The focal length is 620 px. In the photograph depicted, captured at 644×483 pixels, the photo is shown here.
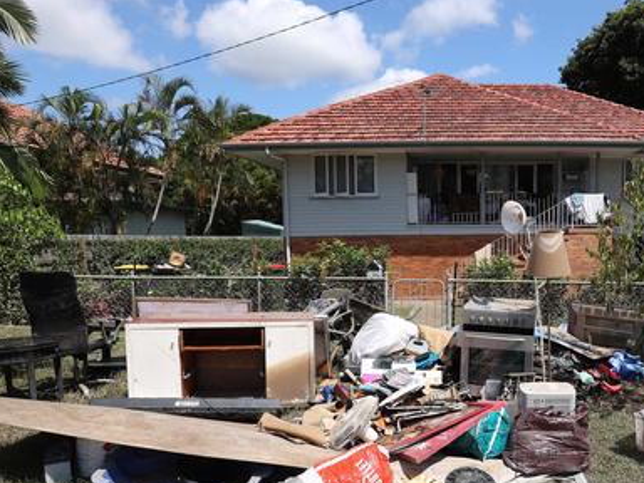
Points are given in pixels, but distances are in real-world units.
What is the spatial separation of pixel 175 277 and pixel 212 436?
7.49 meters

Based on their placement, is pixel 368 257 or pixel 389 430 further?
pixel 368 257

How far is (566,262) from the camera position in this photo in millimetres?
9543

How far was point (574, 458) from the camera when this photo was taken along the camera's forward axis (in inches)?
168

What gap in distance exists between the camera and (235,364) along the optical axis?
6959 millimetres

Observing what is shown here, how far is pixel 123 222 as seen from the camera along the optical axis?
89.3 ft

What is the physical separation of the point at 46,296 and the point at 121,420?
3112 mm

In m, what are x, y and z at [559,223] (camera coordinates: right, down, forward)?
(6.52, -0.50, 16.37)

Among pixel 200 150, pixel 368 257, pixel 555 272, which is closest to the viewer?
pixel 555 272

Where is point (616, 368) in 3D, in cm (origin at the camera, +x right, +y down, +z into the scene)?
(318, 136, 623)

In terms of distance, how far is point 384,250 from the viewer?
1354 centimetres

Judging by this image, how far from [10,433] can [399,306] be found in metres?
7.10

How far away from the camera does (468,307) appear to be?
6.36m

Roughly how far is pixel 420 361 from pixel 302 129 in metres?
11.4

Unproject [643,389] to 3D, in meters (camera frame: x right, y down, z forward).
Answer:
(3.46, 1.59, 6.17)

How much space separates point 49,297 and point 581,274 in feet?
38.2

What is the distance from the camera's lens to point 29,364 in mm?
6285

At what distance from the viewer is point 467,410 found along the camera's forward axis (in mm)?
4945

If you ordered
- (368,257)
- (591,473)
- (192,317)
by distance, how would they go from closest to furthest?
(591,473) → (192,317) → (368,257)

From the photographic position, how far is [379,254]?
1332cm

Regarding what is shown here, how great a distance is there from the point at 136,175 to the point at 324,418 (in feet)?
74.4

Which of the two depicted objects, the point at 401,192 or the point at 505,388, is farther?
the point at 401,192

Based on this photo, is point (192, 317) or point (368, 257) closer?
point (192, 317)
